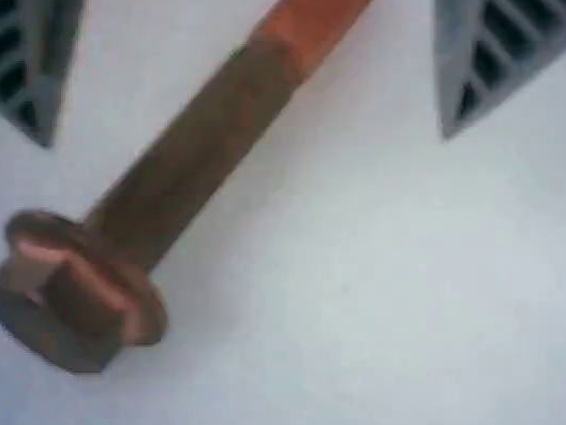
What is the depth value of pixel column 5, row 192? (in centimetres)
13.6 centimetres

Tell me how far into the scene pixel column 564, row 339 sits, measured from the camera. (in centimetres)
17.3 centimetres

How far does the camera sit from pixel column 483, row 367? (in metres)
0.176 metres

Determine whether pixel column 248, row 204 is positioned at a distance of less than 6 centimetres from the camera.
No

